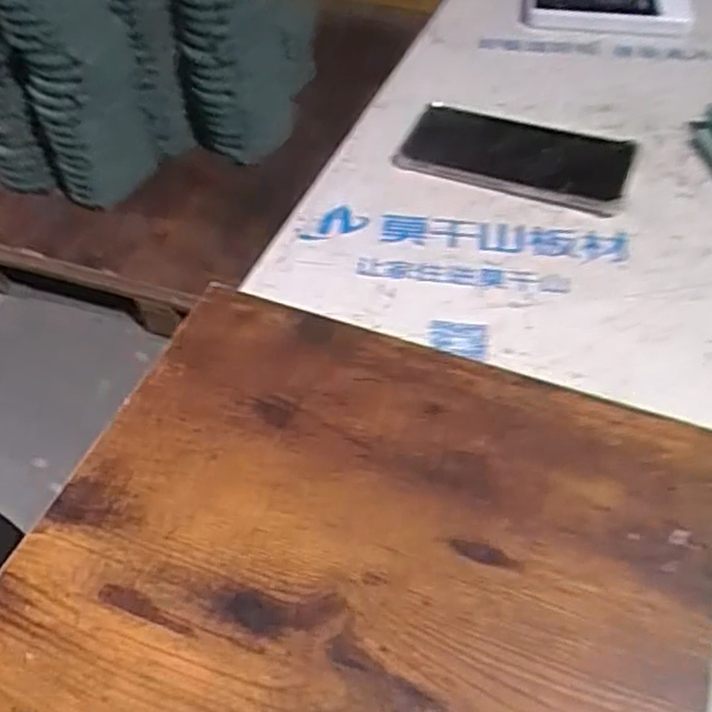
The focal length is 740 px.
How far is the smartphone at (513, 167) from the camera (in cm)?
54.2
